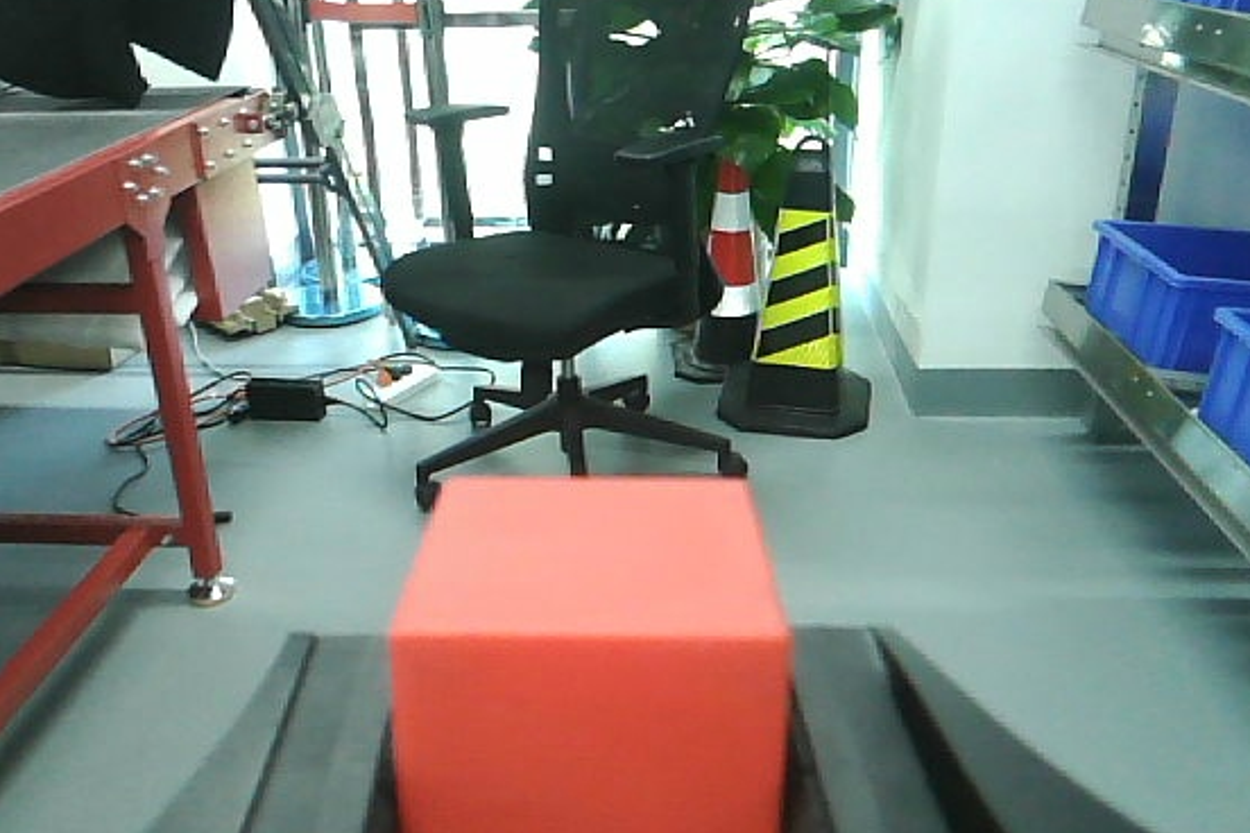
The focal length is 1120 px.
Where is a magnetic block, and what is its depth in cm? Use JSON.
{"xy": [594, 707], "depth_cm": 8.8}
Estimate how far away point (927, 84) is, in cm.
232.4
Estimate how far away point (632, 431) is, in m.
2.212
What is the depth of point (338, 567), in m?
2.006
